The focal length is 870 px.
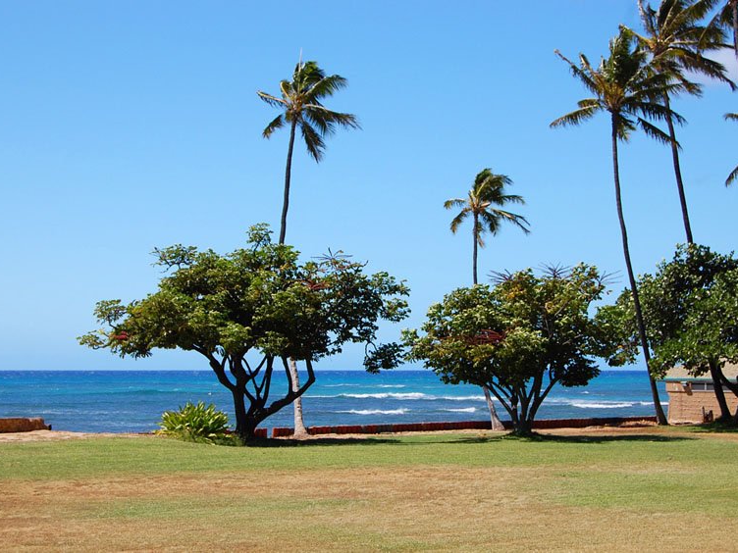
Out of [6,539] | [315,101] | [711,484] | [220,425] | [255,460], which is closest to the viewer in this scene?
[6,539]

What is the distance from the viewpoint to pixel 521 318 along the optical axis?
88.8 feet

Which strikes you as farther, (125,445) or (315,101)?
(315,101)

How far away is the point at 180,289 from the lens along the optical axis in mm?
25641

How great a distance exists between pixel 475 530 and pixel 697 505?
13.0ft

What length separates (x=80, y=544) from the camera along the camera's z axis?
10199 mm

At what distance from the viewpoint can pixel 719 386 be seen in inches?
1318

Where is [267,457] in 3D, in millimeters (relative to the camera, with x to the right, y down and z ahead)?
(-2386, 4254, 20451)

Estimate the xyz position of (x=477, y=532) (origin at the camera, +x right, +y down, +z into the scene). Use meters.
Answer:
(1.38, 3.27, 11.08)

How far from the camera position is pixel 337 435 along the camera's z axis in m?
32.1

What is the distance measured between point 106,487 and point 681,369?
103ft

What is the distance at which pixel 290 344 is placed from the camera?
82.6ft

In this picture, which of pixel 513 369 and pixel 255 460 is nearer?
pixel 255 460

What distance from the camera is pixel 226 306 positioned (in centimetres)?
2545

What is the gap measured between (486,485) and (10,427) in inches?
640

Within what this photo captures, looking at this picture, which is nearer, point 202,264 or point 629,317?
point 202,264

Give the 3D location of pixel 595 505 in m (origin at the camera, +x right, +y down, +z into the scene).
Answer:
(3.40, 3.45, 13.06)

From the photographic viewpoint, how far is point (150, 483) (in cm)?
1537

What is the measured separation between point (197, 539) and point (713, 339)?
21.8m

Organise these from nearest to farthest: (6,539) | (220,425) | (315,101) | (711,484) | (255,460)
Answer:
(6,539) → (711,484) → (255,460) → (220,425) → (315,101)

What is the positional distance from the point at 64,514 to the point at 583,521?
718cm

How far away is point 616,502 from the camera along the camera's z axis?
13307 mm

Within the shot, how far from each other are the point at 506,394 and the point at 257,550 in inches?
761
